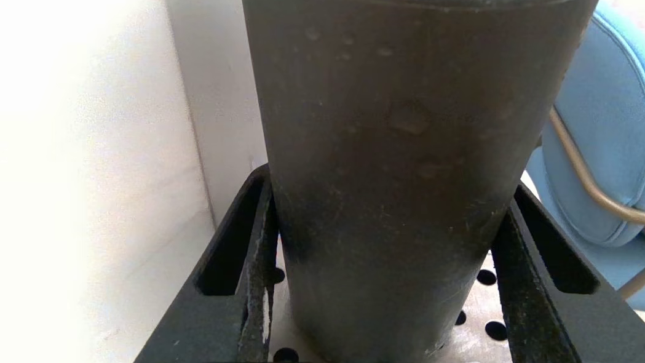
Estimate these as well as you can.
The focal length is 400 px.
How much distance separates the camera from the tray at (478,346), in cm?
13.6
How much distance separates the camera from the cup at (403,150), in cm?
4.9
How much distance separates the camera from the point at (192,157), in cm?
10.1
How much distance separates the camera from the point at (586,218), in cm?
63.5
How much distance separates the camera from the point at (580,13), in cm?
4.2
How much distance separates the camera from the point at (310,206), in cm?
6.3
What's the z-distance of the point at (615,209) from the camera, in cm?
55.1
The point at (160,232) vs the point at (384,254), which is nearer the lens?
point at (384,254)
